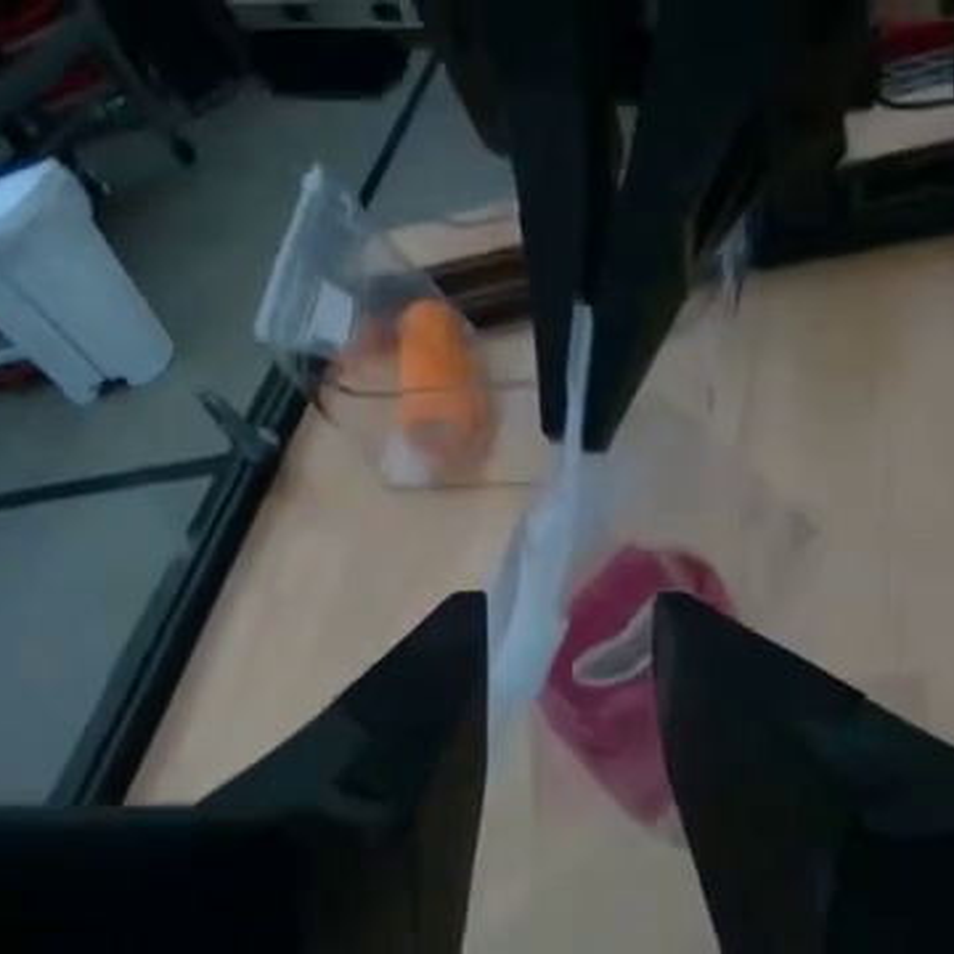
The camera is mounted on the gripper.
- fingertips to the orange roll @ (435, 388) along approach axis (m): 0.388
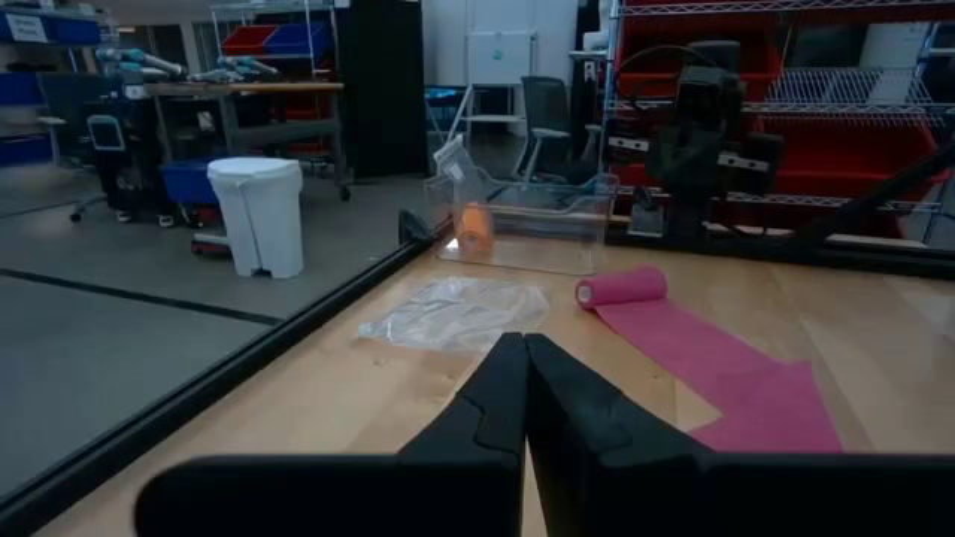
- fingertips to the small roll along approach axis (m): 0.395
